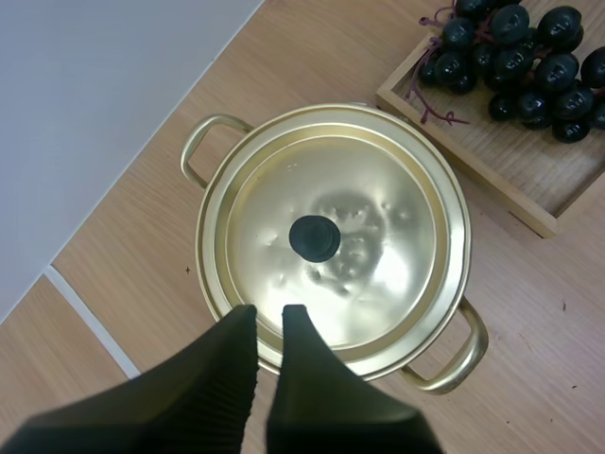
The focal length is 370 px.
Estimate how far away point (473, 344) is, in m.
0.183
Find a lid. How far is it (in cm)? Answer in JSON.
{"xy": [333, 213], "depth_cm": 22.4}
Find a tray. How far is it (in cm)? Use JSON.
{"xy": [546, 180], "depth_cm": 25.6}
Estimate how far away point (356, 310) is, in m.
0.218
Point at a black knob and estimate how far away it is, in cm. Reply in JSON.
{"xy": [314, 234], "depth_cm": 19.9}
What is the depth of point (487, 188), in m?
0.263
